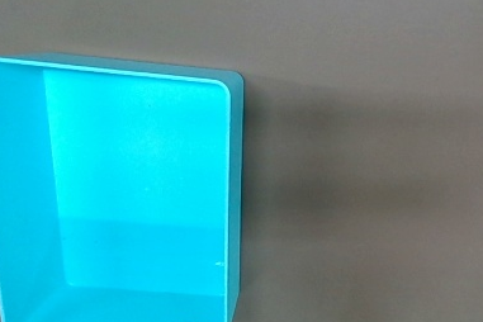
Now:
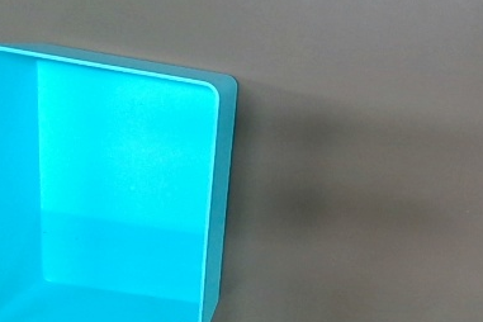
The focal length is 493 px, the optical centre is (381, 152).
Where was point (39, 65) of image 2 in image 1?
[46, 74]
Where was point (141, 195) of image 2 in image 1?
[156, 196]
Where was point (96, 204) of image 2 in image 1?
[113, 207]
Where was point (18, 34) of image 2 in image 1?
[22, 45]
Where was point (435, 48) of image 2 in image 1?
[435, 32]
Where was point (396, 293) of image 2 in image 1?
[411, 273]
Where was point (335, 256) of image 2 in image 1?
[350, 241]
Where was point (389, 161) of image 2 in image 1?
[397, 145]
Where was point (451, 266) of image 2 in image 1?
[463, 243]
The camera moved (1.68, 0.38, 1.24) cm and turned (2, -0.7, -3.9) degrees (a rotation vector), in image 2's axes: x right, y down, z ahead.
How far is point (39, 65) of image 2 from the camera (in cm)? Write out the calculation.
Same point in image 1: (46, 74)
Lens distortion: small
Corrected for the turn = (46, 74) rotated by (-2, 0.7, 3.9) degrees = (62, 70)
Disparity in x = 62 - 39 = 23 px
Pixels from centre = 62 - 381 = -319 px
Depth = (focal length * move right - pixels from centre * move ahead) / disparity = (493 * 1.68 - (-319) * 1.24) / 23 = (828.24 - (-395.56)) / 23 = 1223.8 / 23 = 53.2 cm
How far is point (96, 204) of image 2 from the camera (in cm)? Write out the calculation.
Same point in image 1: (113, 207)
Lens distortion: small
Corrected for the turn = (113, 207) rotated by (-2, 0.7, 3.9) degrees = (116, 206)
Disparity in x = 116 - 96 = 20 px
Pixels from centre = 116 - 381 = -265 px
Depth = (focal length * move right - pixels from centre * move ahead) / disparity = (493 * 1.68 - (-265) * 1.24) / 20 = (828.24 - (-328.6)) / 20 = 1156.84 / 20 = 57.8 cm
